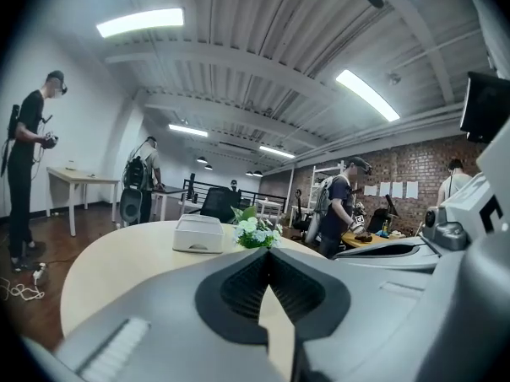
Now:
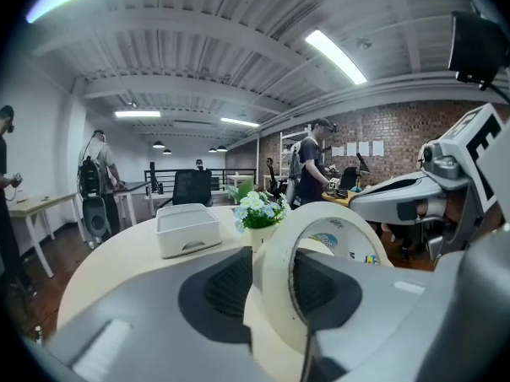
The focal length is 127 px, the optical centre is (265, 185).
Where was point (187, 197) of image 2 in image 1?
[215, 211]
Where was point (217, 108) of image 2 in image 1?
[258, 137]
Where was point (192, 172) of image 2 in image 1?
[224, 190]
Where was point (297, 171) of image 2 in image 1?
[324, 206]
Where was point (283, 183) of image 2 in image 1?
[309, 216]
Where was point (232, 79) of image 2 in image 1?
[273, 113]
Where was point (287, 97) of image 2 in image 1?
[323, 132]
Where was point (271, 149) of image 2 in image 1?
[304, 181]
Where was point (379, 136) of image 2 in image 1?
[414, 176]
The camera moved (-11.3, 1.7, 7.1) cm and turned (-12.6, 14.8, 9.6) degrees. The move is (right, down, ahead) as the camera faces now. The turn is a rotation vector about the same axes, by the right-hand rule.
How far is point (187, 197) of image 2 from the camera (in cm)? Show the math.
In image 1: (215, 211)
Lens distortion: too large to triangulate
Estimated depth ≈ 137.7 cm
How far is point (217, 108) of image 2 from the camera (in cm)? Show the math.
In image 1: (258, 137)
Lens distortion: too large to triangulate
Estimated depth ≈ 362.0 cm
